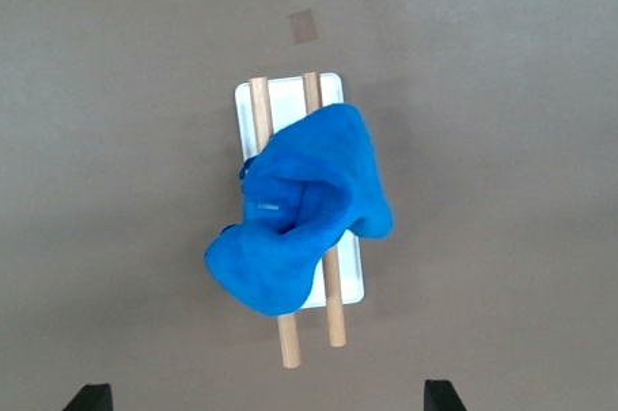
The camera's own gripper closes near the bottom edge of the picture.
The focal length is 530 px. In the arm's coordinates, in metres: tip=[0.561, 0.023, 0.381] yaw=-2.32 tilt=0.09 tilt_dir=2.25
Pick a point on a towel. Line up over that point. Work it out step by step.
Towel: pixel (300, 209)
Where the gripper would land: (293, 232)
Offset right in the picture ≈ 0.005 m
Offset up in the picture ≈ 0.010 m
Picture right, in the arm's axes = (cos(yaw), sin(yaw)) = (cos(-2.32), sin(-2.32)) = (-0.681, -0.732)
Picture up, in the arm's axes = (-sin(yaw), cos(yaw)) = (0.732, -0.681)
Move = offset right × picture right + offset up × picture up = 0.005 × (-0.681, -0.732) + 0.010 × (0.732, -0.681) = (0.004, -0.010) m
Goal = tip + move = (0.561, 0.023) + (0.004, -0.010) = (0.565, 0.013) m
Distance to move = √(0.004² + (-0.010)²) = 0.011 m
Already lined up (within 0.02 m)? 0.011 < 0.02, so yes
